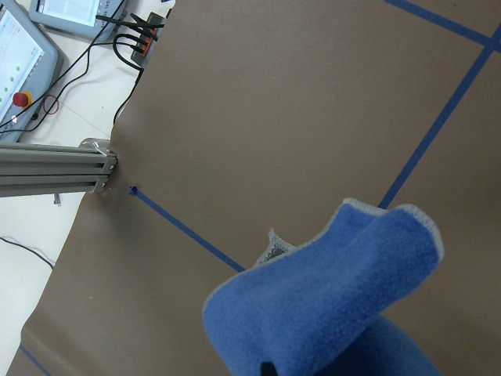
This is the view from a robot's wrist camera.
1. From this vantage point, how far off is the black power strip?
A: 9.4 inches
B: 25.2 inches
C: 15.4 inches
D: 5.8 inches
B
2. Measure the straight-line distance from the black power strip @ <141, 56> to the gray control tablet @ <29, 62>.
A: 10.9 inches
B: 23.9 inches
A
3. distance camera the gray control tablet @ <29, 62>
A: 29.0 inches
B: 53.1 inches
A
